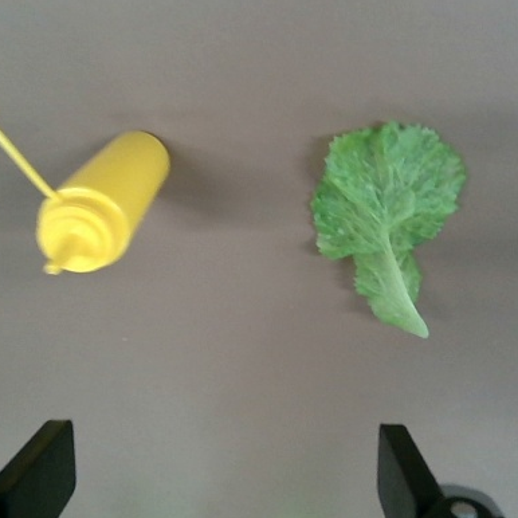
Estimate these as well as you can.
Picture this frame reflected across its horizontal center line. On which side of the yellow squeeze bottle seen at (90, 218), right or left, does the lettuce leaf land? right
With x increasing rightward in the image, would sorting the list [the lettuce leaf, the yellow squeeze bottle seen at (90, 218)] by ascending x leave it unchanged? no
Of the lettuce leaf and the yellow squeeze bottle seen at (90, 218), is the lettuce leaf the one that isn't nearer the camera? yes
In a camera frame with z pointing forward, is the z-offset from the lettuce leaf to the yellow squeeze bottle seen at (90, 218) negative or positive? negative
